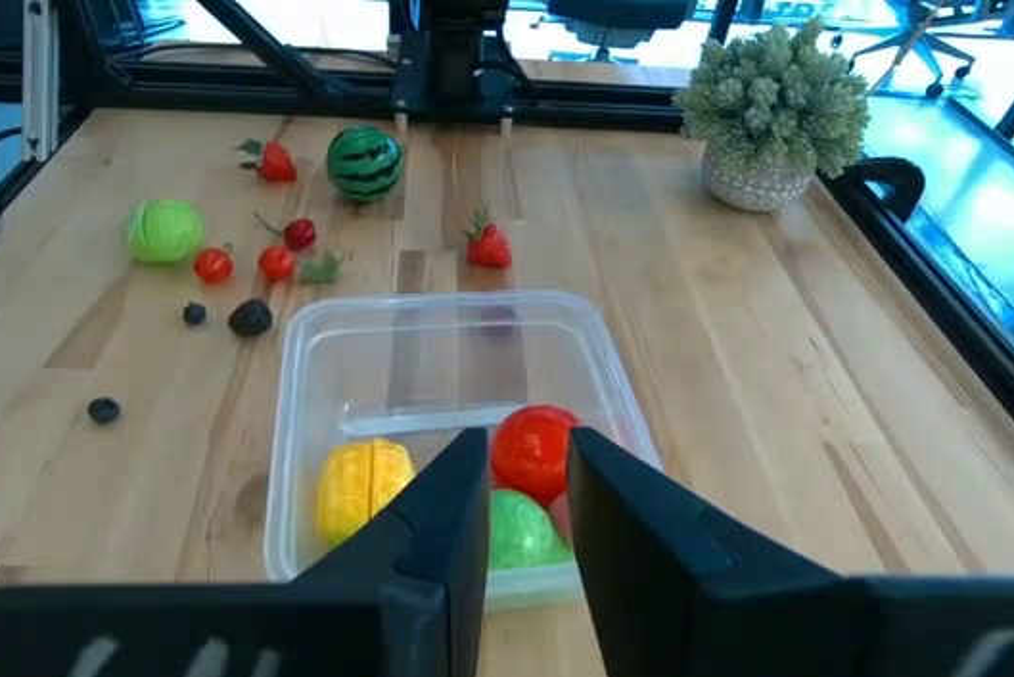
In a Cartesian frame with y pointing up over the image, would subtracting the y of the yellow ribbed toy fruit located at x=370, y=468 from the y of the green fruit located at x=365, y=152 give a negative or positive number?
positive

Does a band rising from the image's bottom edge touch the yellow ribbed toy fruit located at x=370, y=468 before it touches the green fruit located at x=365, y=152?
yes

